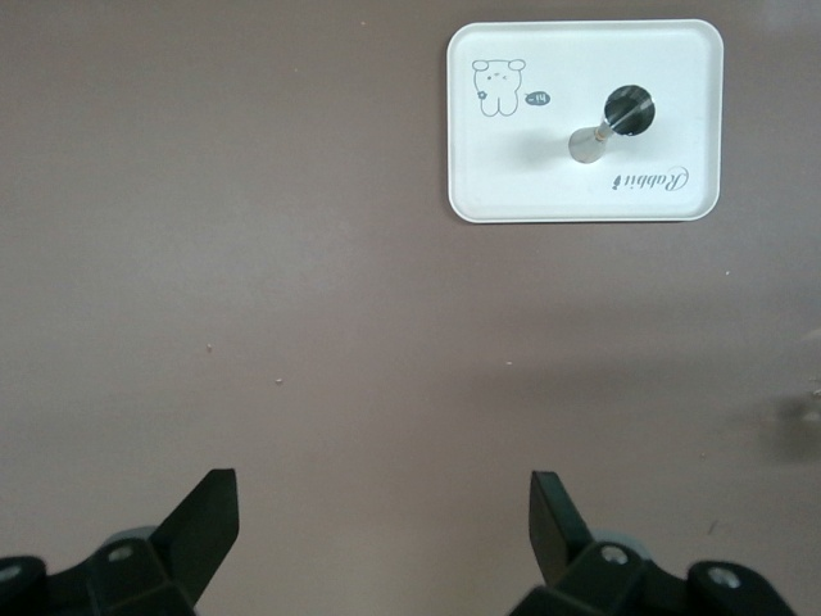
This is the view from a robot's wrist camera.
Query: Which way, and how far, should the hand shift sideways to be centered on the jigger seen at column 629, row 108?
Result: Right: 20.5 centimetres.
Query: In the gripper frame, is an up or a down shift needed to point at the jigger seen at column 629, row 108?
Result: Up.
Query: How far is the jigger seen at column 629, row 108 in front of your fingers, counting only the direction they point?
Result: 30.7 centimetres.
